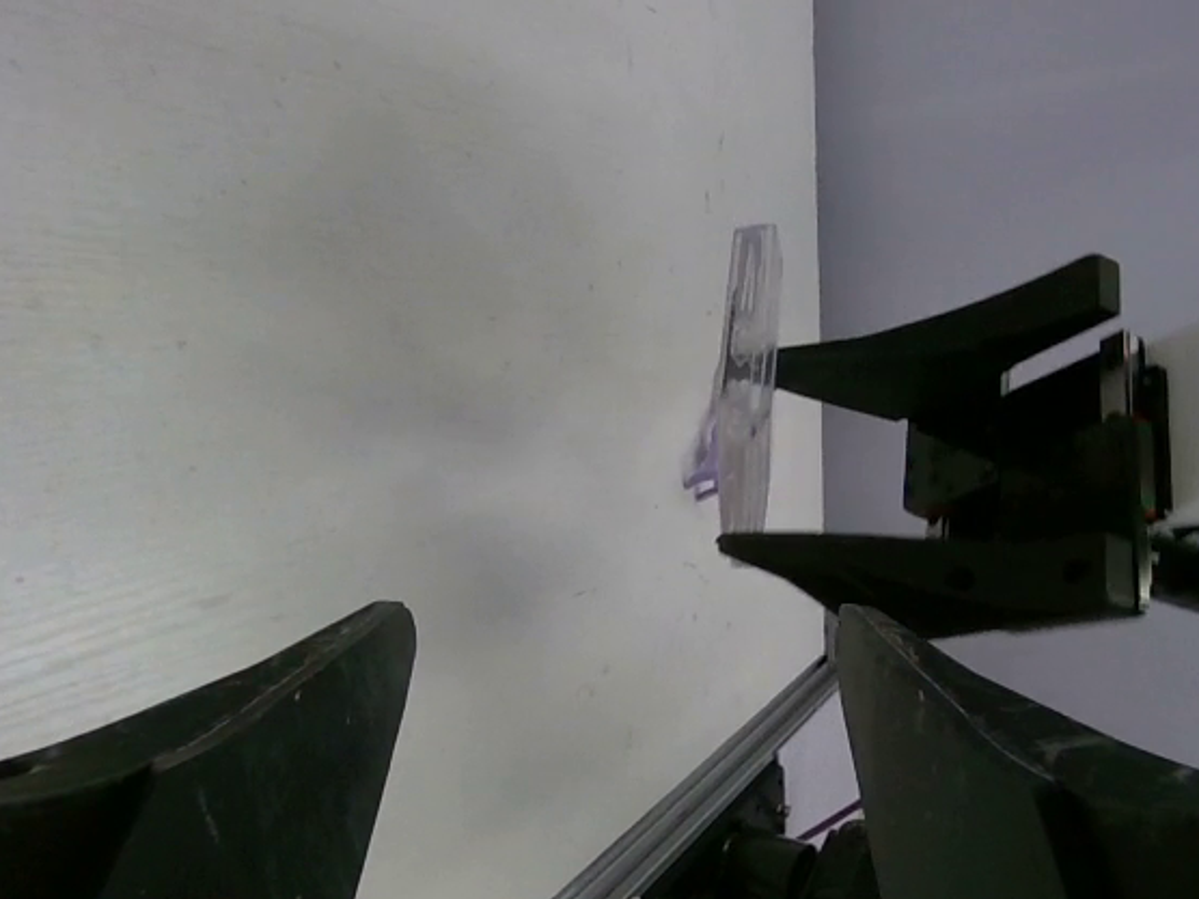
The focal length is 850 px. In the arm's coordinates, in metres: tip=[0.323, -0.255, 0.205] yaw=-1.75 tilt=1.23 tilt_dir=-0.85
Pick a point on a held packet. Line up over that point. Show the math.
Held packet: pixel (742, 378)
Going straight down, the gripper lands at: (81, 568)
Error right in the image ≈ 0.113 m
Error up in the image ≈ 0.056 m
Image right, in the arm's axes = (cos(yaw), sin(yaw)) = (cos(-1.75), sin(-1.75)) = (-0.178, -0.984)
Image up, in the arm's axes = (-sin(yaw), cos(yaw)) = (0.984, -0.178)
Move = error right × image right + error up × image up = 0.113 × (-0.178, -0.984) + 0.056 × (0.984, -0.178) = (0.035, -0.121) m
New position = tip + move = (0.323, -0.255) + (0.035, -0.121) = (0.358, -0.376) m
Distance to move = √(0.035² + (-0.121)²) = 0.126 m
Lined up before moving (within 0.02 m)? 0.126 ≥ 0.02, so no
